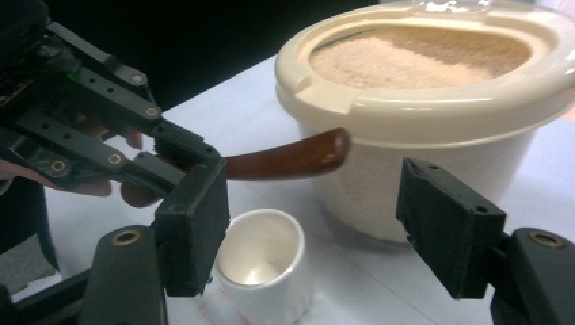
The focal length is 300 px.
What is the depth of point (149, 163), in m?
0.143
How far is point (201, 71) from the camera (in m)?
1.051
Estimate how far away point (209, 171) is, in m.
0.091
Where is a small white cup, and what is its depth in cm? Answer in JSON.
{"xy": [262, 263], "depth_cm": 24.8}
